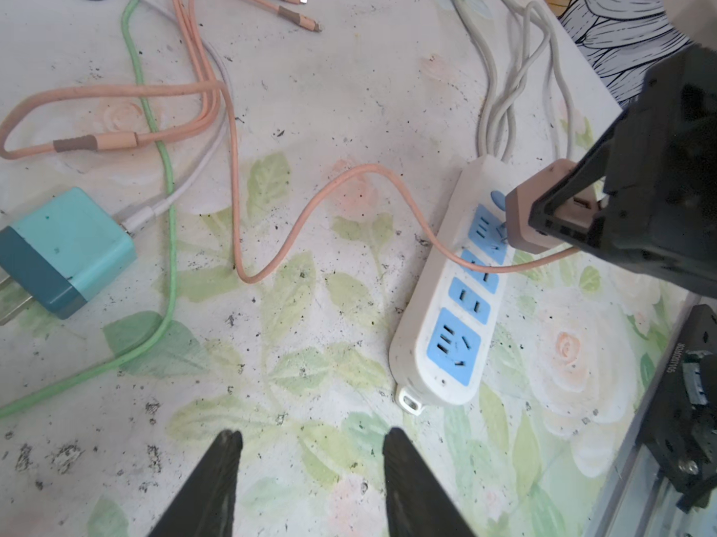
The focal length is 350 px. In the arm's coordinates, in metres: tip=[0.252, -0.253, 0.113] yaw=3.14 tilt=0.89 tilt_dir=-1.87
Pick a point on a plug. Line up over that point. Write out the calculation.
Plug: at (63, 250)
Spot straight below the gripper: (244, 428)
Offset right in the image: about -0.090 m
Offset up in the image: about 0.071 m
Image right, in the arm's axes = (cos(yaw), sin(yaw)) = (cos(3.14), sin(3.14)) = (-1.000, 0.002)
Image up, in the arm's axes = (-sin(yaw), cos(yaw)) = (-0.002, -1.000)
Move = offset right * image right + offset up * image up = -0.090 * (-1.000, 0.002) + 0.071 * (-0.002, -1.000) = (0.090, -0.071) m
Target = tip + move = (0.252, -0.253) + (0.090, -0.071) = (0.342, -0.324) m
Distance to move = sqrt(0.090^2 + (-0.071)^2) = 0.115 m
Lined up to begin with (within 0.02 m)? 0.115 >= 0.02, so no
